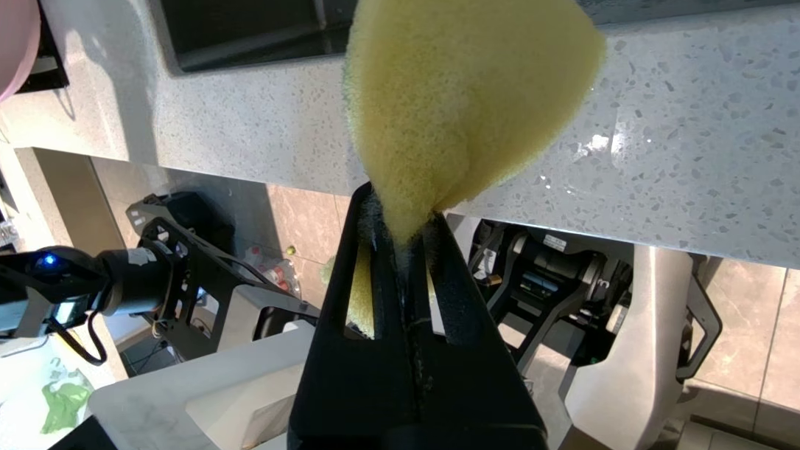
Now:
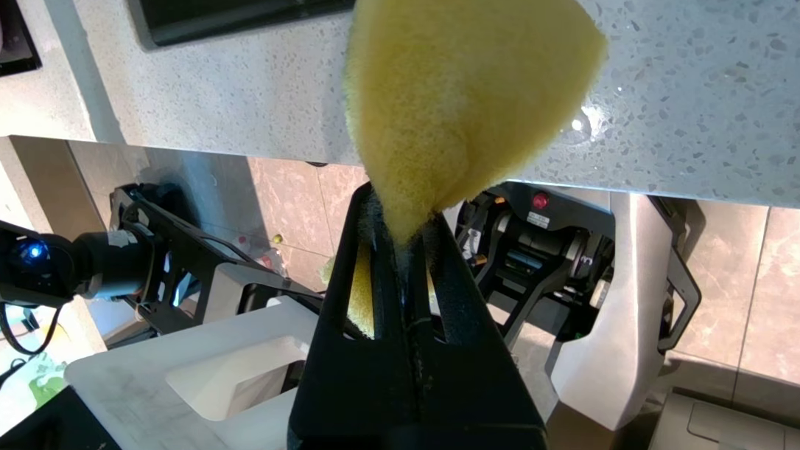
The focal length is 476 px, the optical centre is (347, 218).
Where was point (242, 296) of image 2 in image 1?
[259, 319]
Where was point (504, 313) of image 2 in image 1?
[520, 335]
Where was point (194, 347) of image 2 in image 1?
[213, 375]
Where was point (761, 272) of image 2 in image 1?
[784, 301]
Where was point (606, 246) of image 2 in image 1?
[624, 271]
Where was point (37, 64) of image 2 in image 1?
[64, 82]
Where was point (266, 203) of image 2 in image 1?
[280, 215]
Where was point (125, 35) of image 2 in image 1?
[153, 61]
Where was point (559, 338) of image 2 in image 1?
[574, 362]
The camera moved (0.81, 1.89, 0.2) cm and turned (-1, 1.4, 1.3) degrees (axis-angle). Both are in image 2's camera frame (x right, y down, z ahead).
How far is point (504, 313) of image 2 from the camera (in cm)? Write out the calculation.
In image 1: (520, 335)
Lens distortion: small
Corrected for the turn = (520, 335) rotated by (1, -1.4, -1.3) degrees = (509, 322)
Parallax in y = 322 − 313 = 9 px, too small to triangulate
Depth by eye ≈ 100.2 cm
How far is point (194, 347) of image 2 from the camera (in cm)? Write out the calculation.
In image 1: (213, 375)
Lens distortion: small
Corrected for the turn = (213, 375) rotated by (1, -1.4, -1.3) degrees = (205, 370)
Parallax in y = 370 − 347 = 23 px
Pixels from centre = 370 − 218 = 152 px
Depth = (focal length × move down − pixels from centre × move ahead) / parallax = (476 × 1.89 − 152 × 0.2) / 23 = (899.64 − 30.4) / 23 = 869.24 / 23 = 37.8 cm
